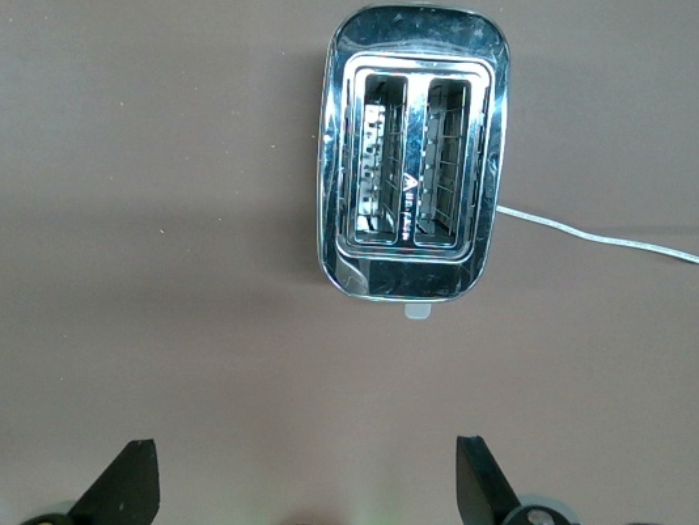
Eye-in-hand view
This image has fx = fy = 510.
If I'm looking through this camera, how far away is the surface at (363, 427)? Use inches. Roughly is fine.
27 inches.
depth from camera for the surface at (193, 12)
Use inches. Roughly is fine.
I'd estimate 22 inches.
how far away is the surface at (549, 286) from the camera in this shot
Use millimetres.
Looks like 637 millimetres.
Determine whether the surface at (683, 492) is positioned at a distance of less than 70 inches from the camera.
Yes
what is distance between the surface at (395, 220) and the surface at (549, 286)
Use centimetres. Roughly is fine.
~29 centimetres
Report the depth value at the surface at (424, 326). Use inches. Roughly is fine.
It's roughly 25 inches from the lens.
